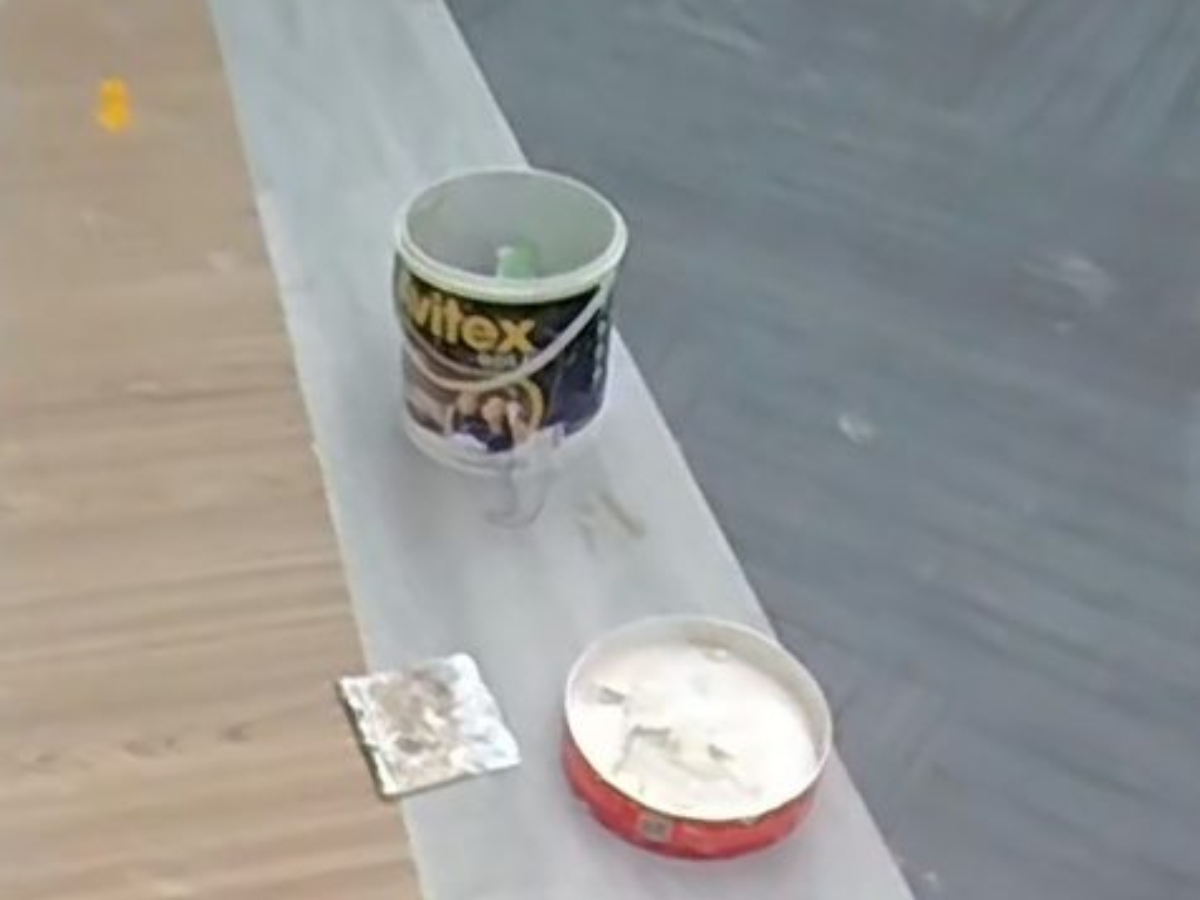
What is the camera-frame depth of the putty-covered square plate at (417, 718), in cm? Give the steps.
Edge pixels: (357, 741), (497, 703)
True size across the line of sight ~ 10.1 cm
Size in the image = sqrt((497 - 357)**2 + (741 - 703)**2) = 145 px
Focal length ~ 1530 px
Depth = focal length * true size / size in the image = 1530 * 10.1 / 145 = 106.6 cm
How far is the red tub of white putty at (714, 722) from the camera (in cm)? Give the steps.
Edge pixels: (561, 737), (833, 737)
True size across the line of sight ~ 18.4 cm
Size in the image = 833 - 561 = 272 px
Depth = focal length * true size / size in the image = 1530 * 18.4 / 272 = 103.5 cm
